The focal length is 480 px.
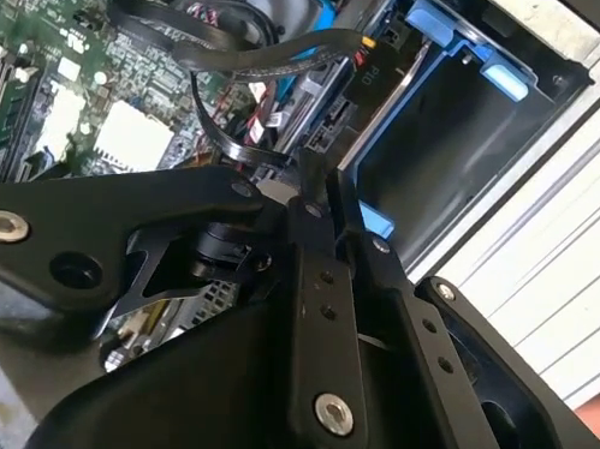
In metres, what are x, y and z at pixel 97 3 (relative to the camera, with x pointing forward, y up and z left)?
(0.294, 0.141, 0.128)

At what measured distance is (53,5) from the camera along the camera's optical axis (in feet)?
0.981

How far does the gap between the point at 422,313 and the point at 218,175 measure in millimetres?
55

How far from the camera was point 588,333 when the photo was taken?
388 millimetres

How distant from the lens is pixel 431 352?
0.286 feet

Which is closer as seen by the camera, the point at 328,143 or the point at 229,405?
the point at 229,405

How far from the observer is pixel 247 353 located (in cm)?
8.0

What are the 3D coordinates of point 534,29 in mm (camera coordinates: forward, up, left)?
(139, 59, -70)

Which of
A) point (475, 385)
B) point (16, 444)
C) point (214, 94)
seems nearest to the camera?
point (16, 444)

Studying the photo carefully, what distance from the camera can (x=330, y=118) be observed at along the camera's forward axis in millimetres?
180

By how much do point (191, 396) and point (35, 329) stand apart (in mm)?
24

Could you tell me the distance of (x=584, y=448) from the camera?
86 millimetres

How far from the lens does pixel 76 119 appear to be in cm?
33.5

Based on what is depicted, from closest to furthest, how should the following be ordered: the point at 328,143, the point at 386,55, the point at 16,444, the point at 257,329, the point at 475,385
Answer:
the point at 16,444, the point at 257,329, the point at 475,385, the point at 386,55, the point at 328,143

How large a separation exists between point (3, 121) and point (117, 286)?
316 millimetres

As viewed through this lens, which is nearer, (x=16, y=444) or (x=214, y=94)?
(x=16, y=444)

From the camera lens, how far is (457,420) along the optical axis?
74 mm

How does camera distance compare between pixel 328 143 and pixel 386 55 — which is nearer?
pixel 386 55

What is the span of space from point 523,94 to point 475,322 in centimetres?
8.5

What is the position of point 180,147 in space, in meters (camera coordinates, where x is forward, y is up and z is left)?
(0.333, 0.055, 0.084)

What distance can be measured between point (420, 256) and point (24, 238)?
0.495 ft

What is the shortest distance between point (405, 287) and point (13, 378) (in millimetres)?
81

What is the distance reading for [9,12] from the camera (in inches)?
11.99
